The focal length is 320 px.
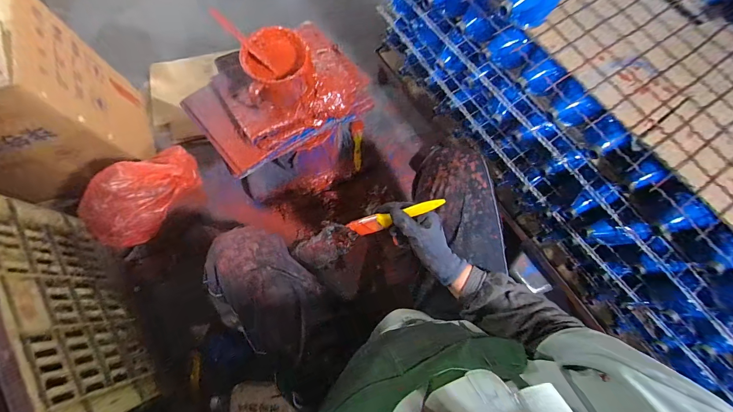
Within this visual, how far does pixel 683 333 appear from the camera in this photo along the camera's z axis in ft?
2.045

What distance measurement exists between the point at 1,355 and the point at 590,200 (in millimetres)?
1009

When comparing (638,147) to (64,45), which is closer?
(638,147)

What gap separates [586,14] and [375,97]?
2.085 feet

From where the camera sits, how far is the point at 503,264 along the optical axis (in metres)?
0.577

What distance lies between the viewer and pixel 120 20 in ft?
3.877

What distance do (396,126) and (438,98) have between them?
0.256 metres

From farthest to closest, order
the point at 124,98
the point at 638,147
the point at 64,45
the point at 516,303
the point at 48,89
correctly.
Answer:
1. the point at 124,98
2. the point at 64,45
3. the point at 48,89
4. the point at 638,147
5. the point at 516,303

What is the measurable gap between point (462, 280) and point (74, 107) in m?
0.949

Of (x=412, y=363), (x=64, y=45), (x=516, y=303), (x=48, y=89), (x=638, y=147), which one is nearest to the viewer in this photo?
(x=412, y=363)

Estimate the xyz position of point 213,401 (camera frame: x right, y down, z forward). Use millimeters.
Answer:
(-383, 490, 799)

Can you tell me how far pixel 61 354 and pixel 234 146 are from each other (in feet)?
1.655

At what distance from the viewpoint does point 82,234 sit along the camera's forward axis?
800 millimetres

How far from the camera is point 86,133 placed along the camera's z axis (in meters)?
0.778

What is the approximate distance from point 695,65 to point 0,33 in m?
1.300

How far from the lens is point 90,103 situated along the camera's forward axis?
0.819m

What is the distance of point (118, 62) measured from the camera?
3.835ft

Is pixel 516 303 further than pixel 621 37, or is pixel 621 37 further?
pixel 621 37

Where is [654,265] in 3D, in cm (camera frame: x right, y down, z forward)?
(53.5, 11.0, 59.4)

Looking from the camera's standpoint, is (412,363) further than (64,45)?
No

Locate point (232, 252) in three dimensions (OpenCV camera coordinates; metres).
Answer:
(-0.208, 0.072, 0.496)

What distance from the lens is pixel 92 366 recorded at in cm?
62.9

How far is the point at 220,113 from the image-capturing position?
2.600 feet
